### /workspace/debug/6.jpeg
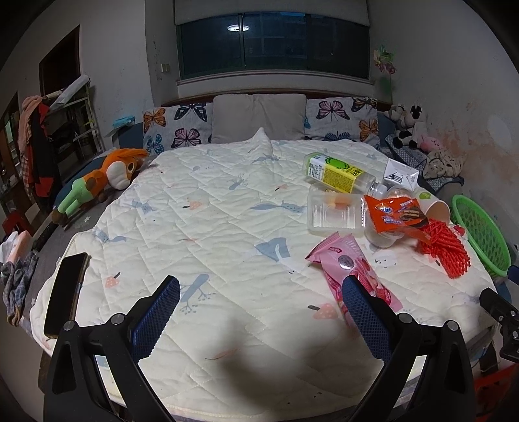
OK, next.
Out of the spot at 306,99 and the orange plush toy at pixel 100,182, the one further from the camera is the spot at 306,99.
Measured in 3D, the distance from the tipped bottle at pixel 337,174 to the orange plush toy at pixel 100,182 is 54.5 centimeters.
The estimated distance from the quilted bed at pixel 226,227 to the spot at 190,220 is 7.1 centimeters.
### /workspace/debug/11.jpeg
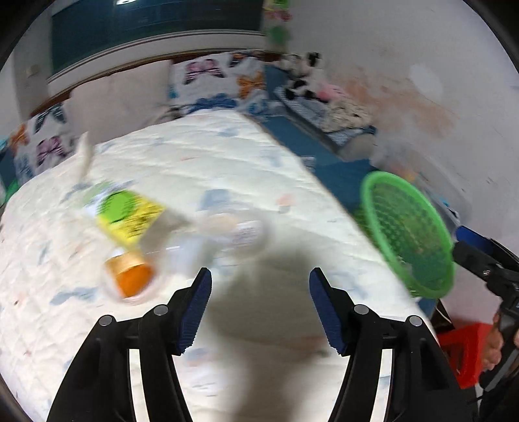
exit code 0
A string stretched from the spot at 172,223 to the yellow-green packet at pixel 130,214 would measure 4.5 centimeters.
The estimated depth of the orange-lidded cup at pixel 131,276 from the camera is 15.8 centimeters.
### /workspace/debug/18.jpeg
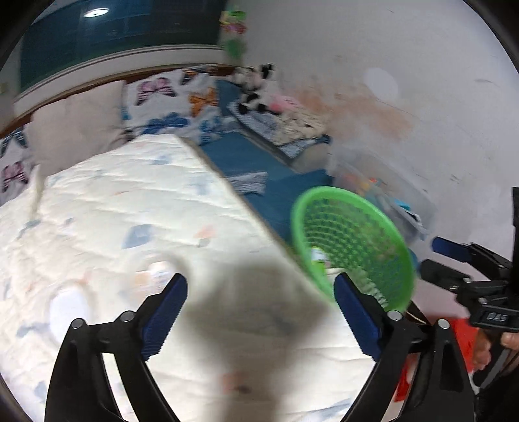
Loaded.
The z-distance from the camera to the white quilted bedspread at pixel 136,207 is 26.8 centimeters.
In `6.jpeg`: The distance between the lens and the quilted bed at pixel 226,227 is 30.9 centimeters.
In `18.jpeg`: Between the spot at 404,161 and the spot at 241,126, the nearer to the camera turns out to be the spot at 404,161.
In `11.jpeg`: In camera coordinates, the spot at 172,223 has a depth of 16.7 centimeters.
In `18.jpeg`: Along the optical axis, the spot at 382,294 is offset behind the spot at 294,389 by 18.7 centimeters.
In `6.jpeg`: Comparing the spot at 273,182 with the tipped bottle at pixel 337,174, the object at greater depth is the spot at 273,182.
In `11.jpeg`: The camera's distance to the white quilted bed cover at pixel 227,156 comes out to 32.9 centimeters.
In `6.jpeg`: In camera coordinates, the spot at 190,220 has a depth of 32.9 centimeters.
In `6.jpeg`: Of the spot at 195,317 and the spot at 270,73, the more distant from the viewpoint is the spot at 270,73.
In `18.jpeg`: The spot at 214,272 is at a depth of 22.5 centimeters.
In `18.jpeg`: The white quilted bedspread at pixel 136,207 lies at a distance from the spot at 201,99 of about 93.1 centimeters.
